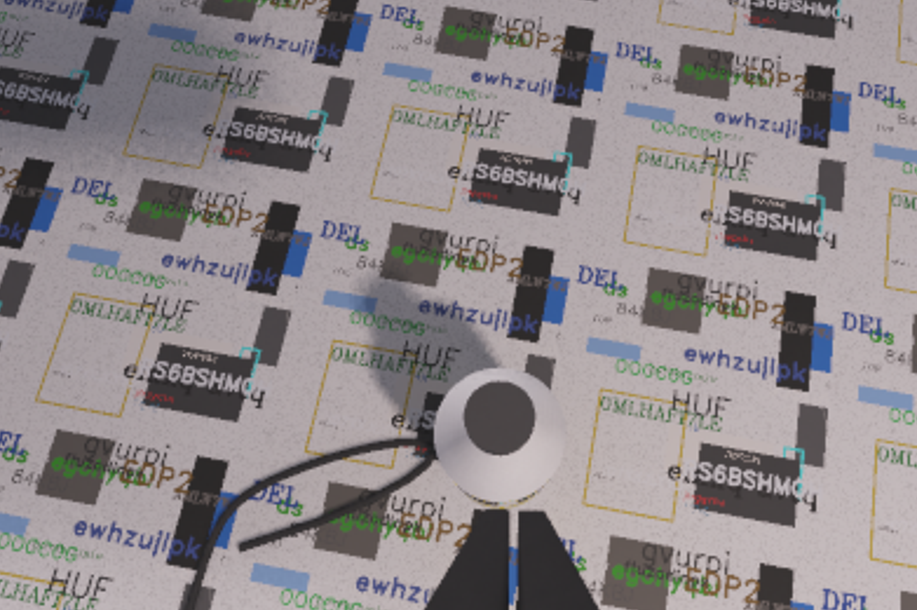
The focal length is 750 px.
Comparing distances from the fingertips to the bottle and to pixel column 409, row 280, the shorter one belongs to the bottle.
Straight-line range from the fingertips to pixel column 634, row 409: 16 inches.
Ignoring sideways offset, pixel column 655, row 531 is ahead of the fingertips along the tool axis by 13 inches.
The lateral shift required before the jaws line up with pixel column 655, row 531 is 3 inches to the right.
